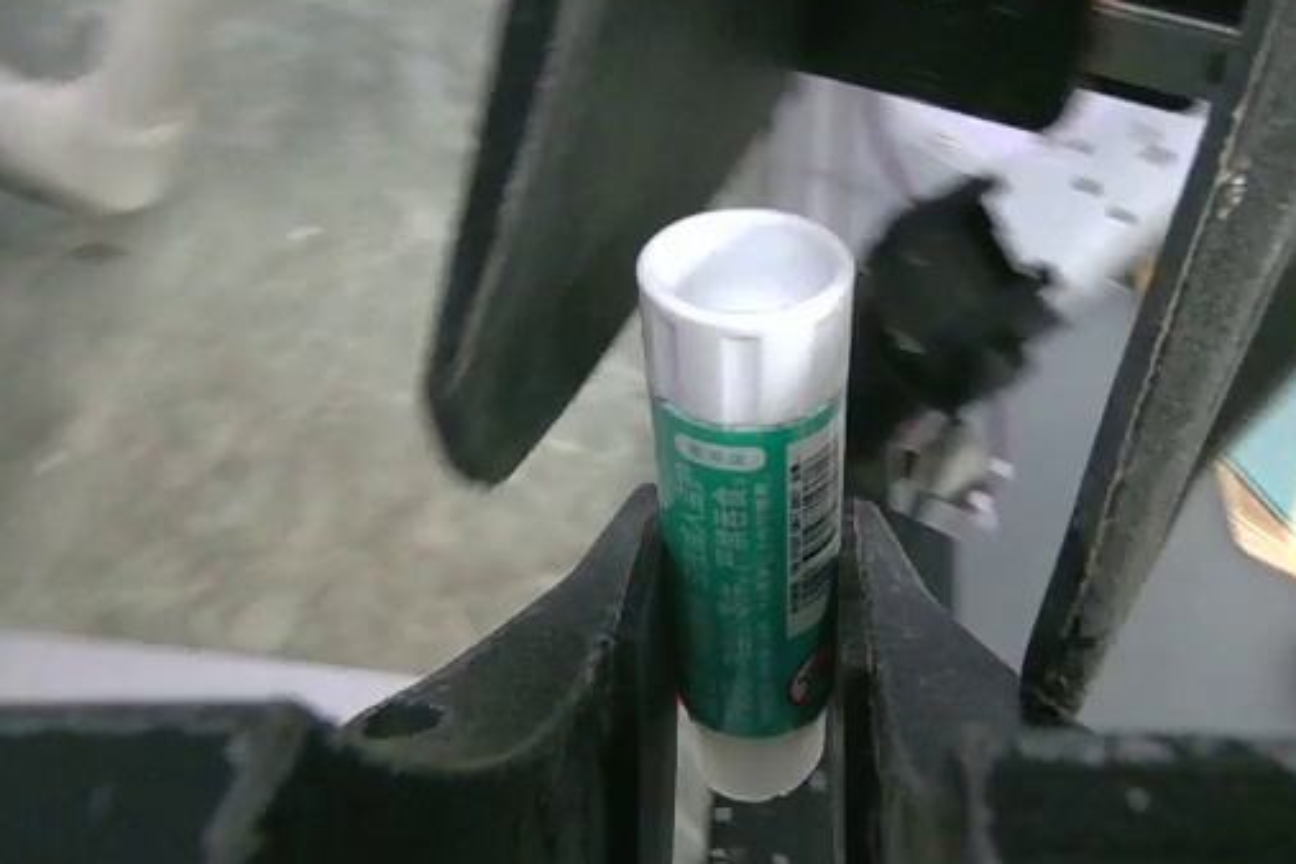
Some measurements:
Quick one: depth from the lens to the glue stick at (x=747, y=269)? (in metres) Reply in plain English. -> The estimated depth of the glue stick at (x=747, y=269) from the camera is 0.097 metres.
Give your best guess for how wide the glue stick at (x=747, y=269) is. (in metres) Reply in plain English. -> Edge to edge, the glue stick at (x=747, y=269) spans 0.018 metres.
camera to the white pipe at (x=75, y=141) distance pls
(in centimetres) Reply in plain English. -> Looking through the camera, the white pipe at (x=75, y=141) is about 37.0 centimetres away.
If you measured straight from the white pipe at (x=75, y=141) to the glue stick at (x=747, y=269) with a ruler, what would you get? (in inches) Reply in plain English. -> The glue stick at (x=747, y=269) lies at a distance from the white pipe at (x=75, y=141) of about 14.7 inches.
